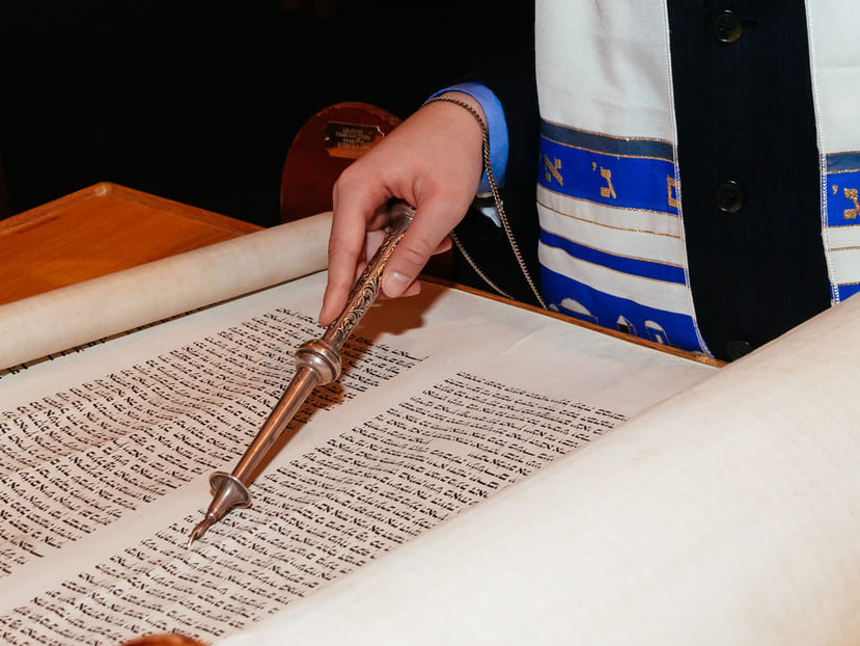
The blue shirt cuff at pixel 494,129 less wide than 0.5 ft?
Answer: yes
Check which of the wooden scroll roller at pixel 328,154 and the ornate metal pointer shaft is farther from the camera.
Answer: the wooden scroll roller
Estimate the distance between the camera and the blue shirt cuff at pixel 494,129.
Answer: 4.0 ft
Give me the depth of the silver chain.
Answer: 4.2 ft
